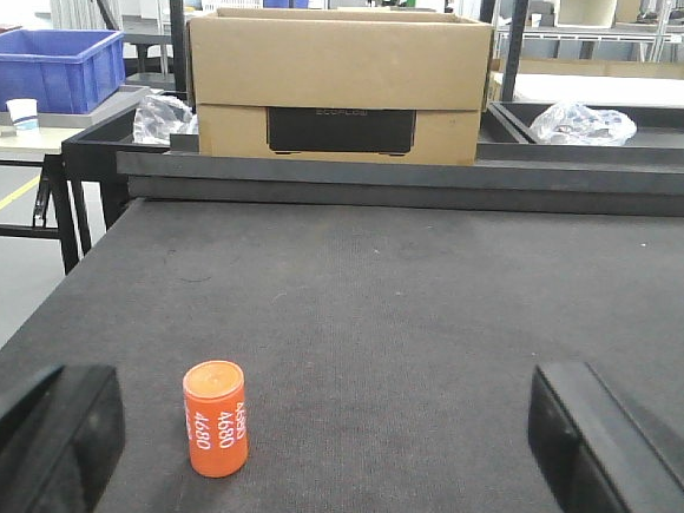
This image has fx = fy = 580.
> The black raised rail @ [429, 177] is how far from the camera in m? Digits only.
0.957
> The cardboard box @ [337, 87] is how far from the camera in m? Digits only.
0.911
> The point at [480, 310] is how far from the camera in m? Digits only.
0.706
> The point at [140, 170] is how far from the camera in m? Digits only.
0.947
> The blue bin @ [44, 67] is how far from the camera in m? Digits only.
1.453
> The point at [650, 149] is how far from the camera in m? Digits only.
1.222
> Estimate how far from the lens the point at [110, 410] is. (in m) Digits only.
0.099
